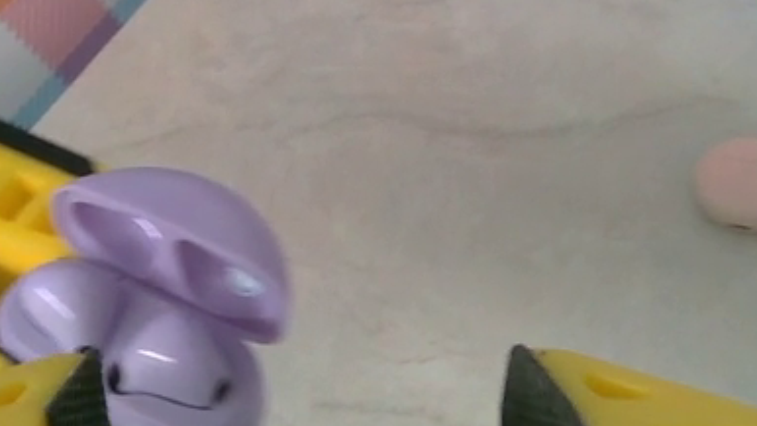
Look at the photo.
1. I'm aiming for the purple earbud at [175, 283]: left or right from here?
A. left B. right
A
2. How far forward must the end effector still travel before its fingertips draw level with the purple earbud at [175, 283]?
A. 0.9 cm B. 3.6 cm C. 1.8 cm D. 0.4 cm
B
